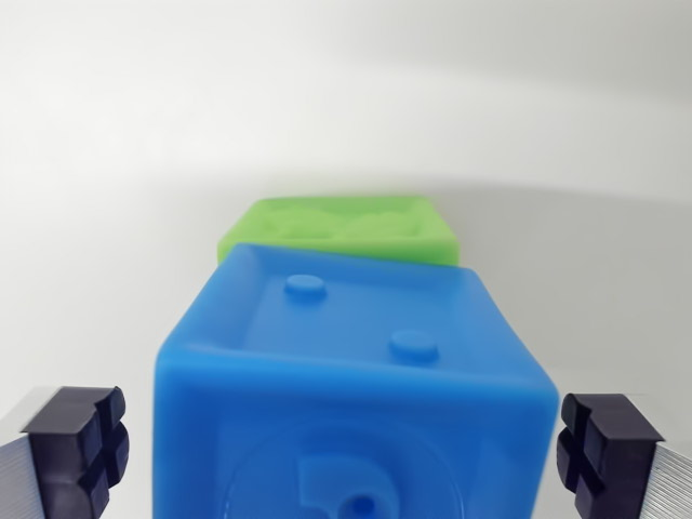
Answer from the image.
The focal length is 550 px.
[request] am i right that the surface at 380,309 is further from camera than the surface at 359,257
[reply] no
[request] What distance is the surface at 31,367 from the camera at? I need it in inches. Number only.
[reply] 7.2
[request] Tell me how far into the scene the surface at 85,63 sits, measured from the camera. I need it in inches. Number only.
[reply] 6.1
